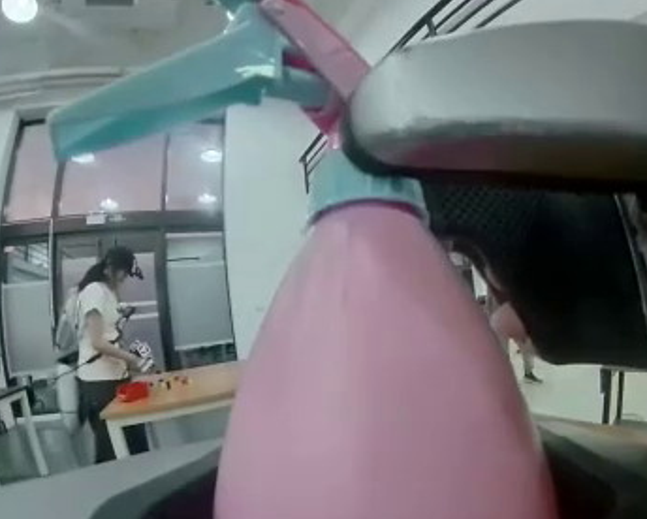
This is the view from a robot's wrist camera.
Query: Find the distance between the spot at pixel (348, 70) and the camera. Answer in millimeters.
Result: 95 mm
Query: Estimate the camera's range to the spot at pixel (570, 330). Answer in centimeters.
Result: 7.2 cm
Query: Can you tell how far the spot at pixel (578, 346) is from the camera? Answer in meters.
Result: 0.070 m
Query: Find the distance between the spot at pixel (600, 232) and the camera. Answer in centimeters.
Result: 6.3 cm
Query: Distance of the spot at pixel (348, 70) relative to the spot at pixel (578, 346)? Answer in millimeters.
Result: 128 mm
